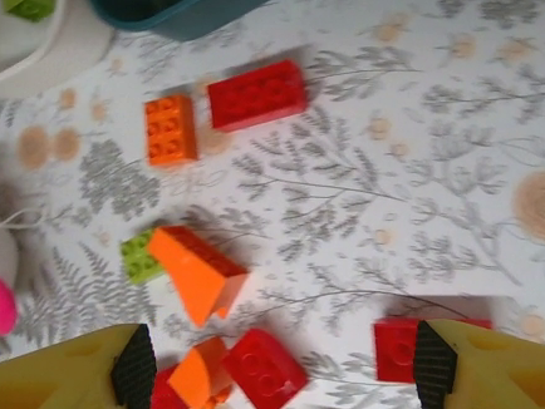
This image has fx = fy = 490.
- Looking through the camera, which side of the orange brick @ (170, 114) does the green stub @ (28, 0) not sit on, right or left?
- right
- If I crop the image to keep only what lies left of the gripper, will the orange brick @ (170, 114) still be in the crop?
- yes
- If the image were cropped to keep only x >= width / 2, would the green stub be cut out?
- yes
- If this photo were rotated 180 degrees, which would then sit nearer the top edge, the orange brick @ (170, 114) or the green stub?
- the orange brick
